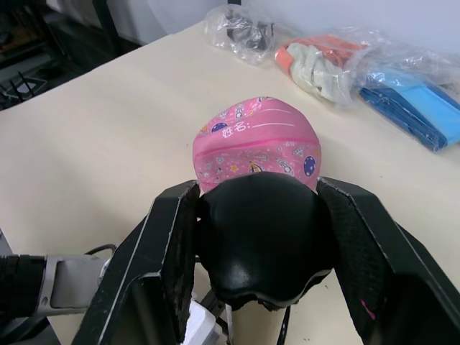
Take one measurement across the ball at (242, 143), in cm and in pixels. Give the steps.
Physical size ≈ 15.9 cm
Opposite edges: (193, 144), (319, 142)
Apparent size = √((319 - 193)² + (144 - 142)²) = 126 px
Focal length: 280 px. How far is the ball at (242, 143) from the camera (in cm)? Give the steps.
Depth = focal length · physical size / apparent size = 280 · 15.9 / 126 = 35.3 cm
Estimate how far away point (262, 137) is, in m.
0.32
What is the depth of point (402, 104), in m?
0.50
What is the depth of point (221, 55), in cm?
71.3
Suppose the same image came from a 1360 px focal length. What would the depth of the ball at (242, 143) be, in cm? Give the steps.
Depth = focal length · physical size / apparent size = 1360 · 15.9 / 126 = 171.6 cm
